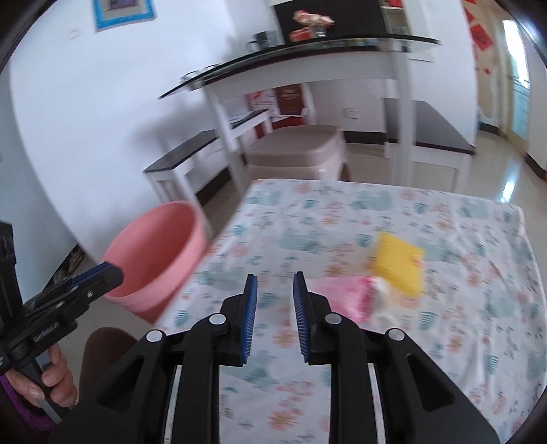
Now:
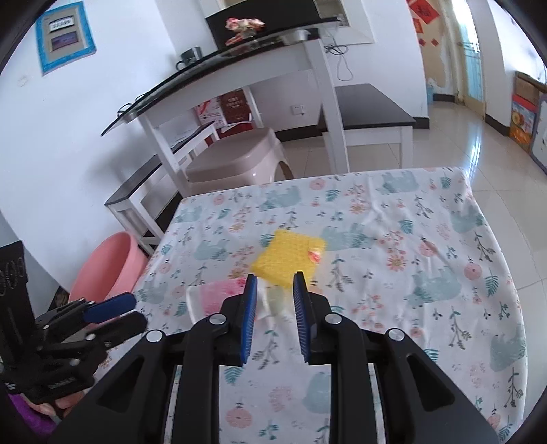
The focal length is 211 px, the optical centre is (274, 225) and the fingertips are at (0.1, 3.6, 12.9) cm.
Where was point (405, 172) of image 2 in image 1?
[478, 200]
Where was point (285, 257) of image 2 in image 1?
[396, 260]
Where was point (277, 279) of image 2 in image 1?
[399, 282]
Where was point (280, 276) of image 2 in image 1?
[403, 279]
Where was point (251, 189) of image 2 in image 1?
[341, 185]
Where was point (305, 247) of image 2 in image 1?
[407, 253]
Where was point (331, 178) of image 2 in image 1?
[418, 192]
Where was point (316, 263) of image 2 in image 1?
[418, 270]
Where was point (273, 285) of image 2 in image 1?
[392, 287]
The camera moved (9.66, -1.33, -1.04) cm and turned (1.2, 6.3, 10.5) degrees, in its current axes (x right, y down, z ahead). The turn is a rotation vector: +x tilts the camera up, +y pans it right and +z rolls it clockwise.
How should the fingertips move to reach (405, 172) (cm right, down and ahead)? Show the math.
Match in image 1: (478, 200)
Lens distortion: too large to triangulate
Depth by eye ≈ 26.0 cm
Right of the camera ≈ 19.3 cm
Down from the camera ≈ -7.8 cm
Offset = (right, down, depth) - fingertips = (19.3, -7.8, 26.0) - (0.1, 3.6, 12.9) = (19.2, -11.4, 13.1) cm
Between the fingers? no
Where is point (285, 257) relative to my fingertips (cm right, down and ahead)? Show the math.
Match in image 1: (396, 260)
Lens distortion: too large to triangulate
Depth by eye ≈ 20.6 cm
Right of the camera = (x - centre x) · depth / focal length = (285 - 274) · 20.6 / 211 = 1.1 cm
Down from the camera = (y - centre y) · depth / focal length = (257 - 225) · 20.6 / 211 = 3.1 cm
Offset = (right, down, depth) - fingertips = (1.1, 3.1, 20.6) - (0.1, 3.6, 12.9) = (1.0, -0.5, 7.7) cm
Between the fingers? no
